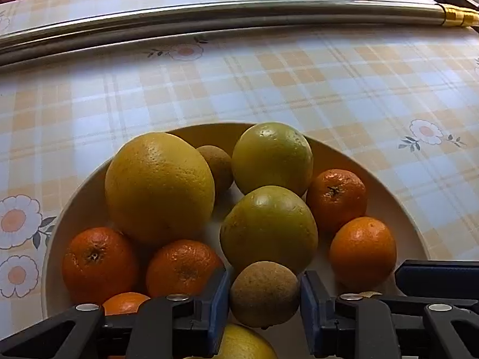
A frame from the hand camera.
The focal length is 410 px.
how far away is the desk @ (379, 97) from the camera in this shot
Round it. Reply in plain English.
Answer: Measured from the camera, the desk is 34 centimetres away.
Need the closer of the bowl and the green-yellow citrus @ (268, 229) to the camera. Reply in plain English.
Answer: Of the bowl and the green-yellow citrus @ (268, 229), the one in front from the camera's view is the green-yellow citrus.
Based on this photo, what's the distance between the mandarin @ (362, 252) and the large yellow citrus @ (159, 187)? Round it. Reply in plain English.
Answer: From the mandarin to the large yellow citrus @ (159, 187) it is 10 centimetres.
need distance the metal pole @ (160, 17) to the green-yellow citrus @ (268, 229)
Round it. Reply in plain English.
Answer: The distance of the metal pole from the green-yellow citrus @ (268, 229) is about 24 centimetres.
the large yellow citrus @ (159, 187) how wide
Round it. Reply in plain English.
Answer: The large yellow citrus @ (159, 187) measures 5 centimetres across.
